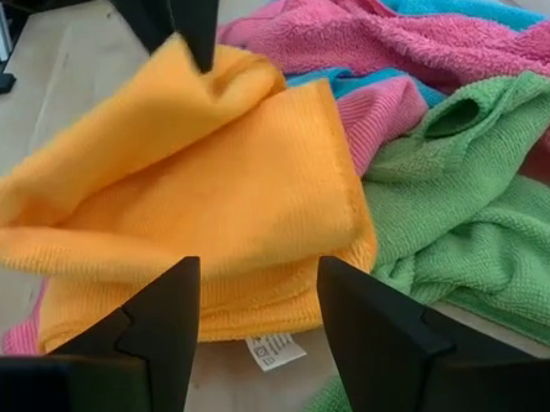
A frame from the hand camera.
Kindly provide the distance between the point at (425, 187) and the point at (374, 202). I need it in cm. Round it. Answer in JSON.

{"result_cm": 2}

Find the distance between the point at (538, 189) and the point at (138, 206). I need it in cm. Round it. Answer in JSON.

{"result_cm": 20}

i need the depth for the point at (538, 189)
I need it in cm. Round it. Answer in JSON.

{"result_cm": 22}

